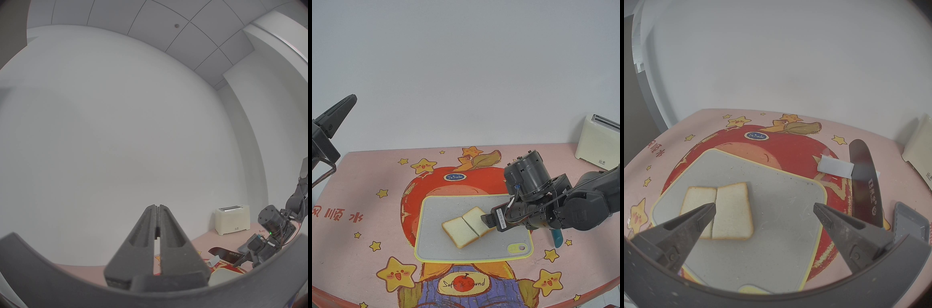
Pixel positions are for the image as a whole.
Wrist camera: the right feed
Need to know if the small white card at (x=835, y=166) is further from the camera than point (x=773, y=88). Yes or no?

No

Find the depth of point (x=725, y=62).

Approximately 28.3 cm

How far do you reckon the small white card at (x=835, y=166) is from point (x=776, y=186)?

Approximately 10.9 cm

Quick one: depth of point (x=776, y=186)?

Approximately 15.3 cm

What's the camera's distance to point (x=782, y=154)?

Approximately 20.7 cm

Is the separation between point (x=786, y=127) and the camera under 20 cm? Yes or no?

No

